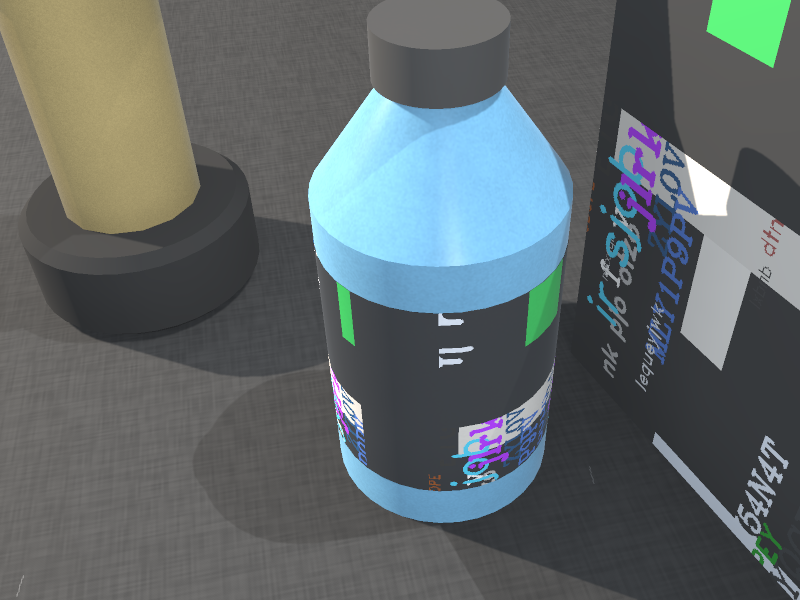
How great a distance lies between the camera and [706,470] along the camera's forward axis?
0.24 m

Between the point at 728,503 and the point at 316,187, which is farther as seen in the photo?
the point at 728,503

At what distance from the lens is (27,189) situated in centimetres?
38.4

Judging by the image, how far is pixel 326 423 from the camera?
0.904ft

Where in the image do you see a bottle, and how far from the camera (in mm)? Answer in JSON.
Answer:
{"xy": [441, 267], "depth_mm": 184}

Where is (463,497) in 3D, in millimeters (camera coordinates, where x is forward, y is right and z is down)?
(239, 18, 54)

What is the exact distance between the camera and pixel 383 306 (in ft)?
0.64

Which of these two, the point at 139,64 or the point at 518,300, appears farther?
the point at 139,64

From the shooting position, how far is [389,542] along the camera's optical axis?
242 millimetres

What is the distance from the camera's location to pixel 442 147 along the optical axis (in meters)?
0.18

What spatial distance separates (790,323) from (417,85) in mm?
98

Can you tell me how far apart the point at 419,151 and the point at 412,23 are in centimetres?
2.6

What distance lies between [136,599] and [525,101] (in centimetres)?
29.5

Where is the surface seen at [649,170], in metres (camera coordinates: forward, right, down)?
(0.222, 0.064, -0.033)

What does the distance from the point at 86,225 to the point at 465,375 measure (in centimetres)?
16.0

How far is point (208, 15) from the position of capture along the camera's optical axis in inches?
20.42

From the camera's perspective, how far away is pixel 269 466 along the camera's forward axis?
263 millimetres

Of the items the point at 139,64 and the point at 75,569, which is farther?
the point at 139,64
